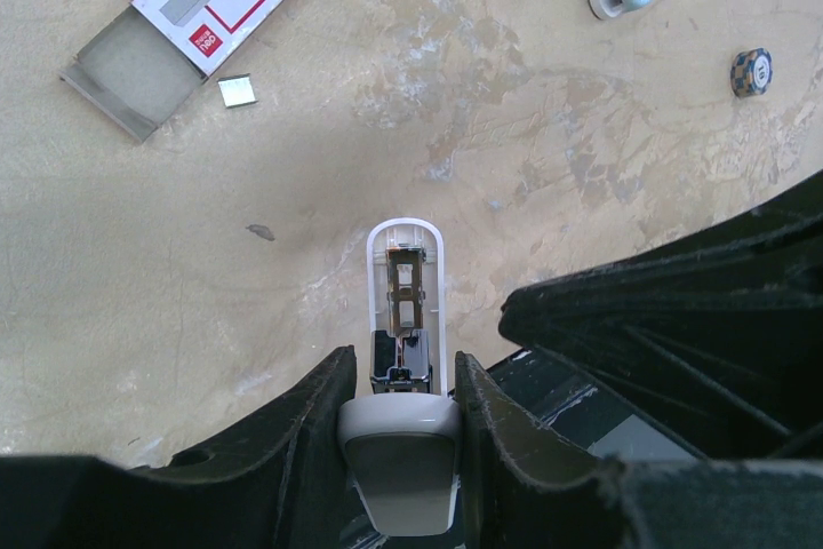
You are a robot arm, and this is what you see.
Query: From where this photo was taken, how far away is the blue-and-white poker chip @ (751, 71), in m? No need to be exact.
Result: 0.43
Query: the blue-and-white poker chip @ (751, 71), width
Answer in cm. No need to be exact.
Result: 4
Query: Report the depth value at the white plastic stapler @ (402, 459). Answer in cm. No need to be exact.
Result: 11
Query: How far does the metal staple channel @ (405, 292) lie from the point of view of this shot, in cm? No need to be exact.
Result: 18
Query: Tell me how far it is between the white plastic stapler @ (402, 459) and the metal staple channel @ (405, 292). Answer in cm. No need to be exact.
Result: 8
